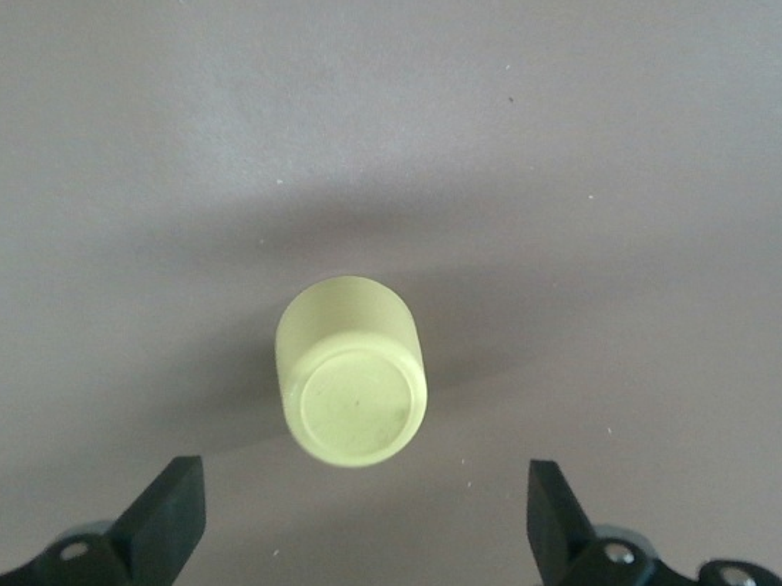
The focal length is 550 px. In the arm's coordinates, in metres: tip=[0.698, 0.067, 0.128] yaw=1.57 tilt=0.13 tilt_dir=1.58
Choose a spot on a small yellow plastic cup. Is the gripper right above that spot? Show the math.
Small yellow plastic cup: at (353, 387)
Going straight down, the gripper lands at: (363, 413)
Error right in the image ≈ -0.004 m
Error up in the image ≈ 0.010 m
Image right, in the arm's axes = (cos(yaw), sin(yaw)) = (cos(1.57), sin(1.57)) = (0.001, 1.000)
Image up, in the arm's axes = (-sin(yaw), cos(yaw)) = (-1.000, 0.001)
Move = error right × image right + error up × image up = -0.004 × (0.001, 1.000) + 0.010 × (-1.000, 0.001) = (-0.010, -0.004) m
New position = tip + move = (0.698, 0.067) + (-0.010, -0.004) = (0.688, 0.063) m
Length of the move = √((-0.010)² + (-0.004)²) = 0.011 m
Lined up (within 0.02 m)? 0.011 < 0.02, so yes
